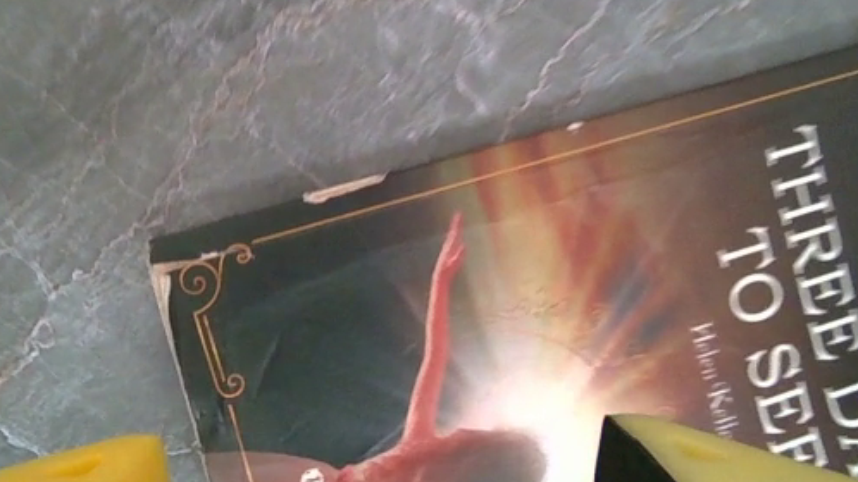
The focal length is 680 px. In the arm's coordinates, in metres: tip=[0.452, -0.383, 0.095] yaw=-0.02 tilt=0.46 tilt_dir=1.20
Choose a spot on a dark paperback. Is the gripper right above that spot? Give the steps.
Dark paperback: at (569, 353)
Going straight down, the gripper lands at: (338, 345)
Offset right in the picture ≈ 0.055 m
Offset up in the picture ≈ -0.005 m
Picture right, in the arm's axes = (cos(yaw), sin(yaw)) = (cos(-0.02), sin(-0.02)) = (1.000, -0.020)
Picture up, in the arm's axes = (-sin(yaw), cos(yaw)) = (0.020, 1.000)
Move = offset right × picture right + offset up × picture up = 0.055 × (1.000, -0.020) + (-0.005) × (0.020, 1.000) = (0.055, -0.006) m
Goal = tip + move = (0.452, -0.383) + (0.055, -0.006) = (0.507, -0.389) m
Length of the move = √(0.055² + (-0.006)²) = 0.055 m
Lined up (within 0.02 m)? 0.055 ≥ 0.02, so no
